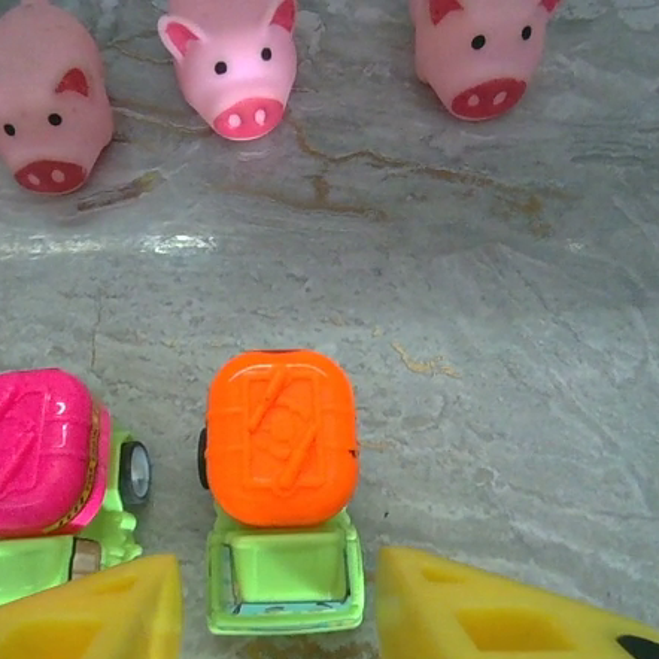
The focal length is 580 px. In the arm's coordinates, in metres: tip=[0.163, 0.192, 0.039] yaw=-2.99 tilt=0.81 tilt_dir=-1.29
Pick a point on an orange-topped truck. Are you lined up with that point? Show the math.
Orange-topped truck: pixel (281, 436)
Going straight down, the gripper lands at: (281, 578)
Error right in the picture ~ 0.002 m
Error up in the picture ~ 0.021 m
Picture right, in the arm's axes = (cos(yaw), sin(yaw)) = (cos(-2.99), sin(-2.99)) = (-0.989, -0.151)
Picture up, in the arm's axes = (-sin(yaw), cos(yaw)) = (0.151, -0.989)
Move = error right * picture right + error up * picture up = 0.002 * (-0.989, -0.151) + 0.021 * (0.151, -0.989) = (0.001, -0.021) m
Goal = tip + move = (0.163, 0.192) + (0.001, -0.021) = (0.164, 0.171) m
Distance to move = sqrt(0.001**2 + (-0.021)**2) = 0.021 m
Lined up (within 0.02 m)? 0.021 >= 0.02, so no
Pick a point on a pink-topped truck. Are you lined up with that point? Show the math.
Pink-topped truck: pixel (21, 451)
Going straight down, the gripper lands at: (281, 578)
Error right in the picture ~ -0.042 m
Error up in the picture ~ 0.021 m
Picture right, in the arm's axes = (cos(yaw), sin(yaw)) = (cos(-2.99), sin(-2.99)) = (-0.989, -0.151)
Picture up, in the arm's axes = (-sin(yaw), cos(yaw)) = (0.151, -0.989)
Move = error right * picture right + error up * picture up = -0.042 * (-0.989, -0.151) + 0.021 * (0.151, -0.989) = (0.045, -0.014) m
Goal = tip + move = (0.163, 0.192) + (0.045, -0.014) = (0.208, 0.178) m
Distance to move = sqrt(0.045**2 + (-0.014)**2) = 0.047 m
Lined up (within 0.02 m)? 0.047 >= 0.02, so no
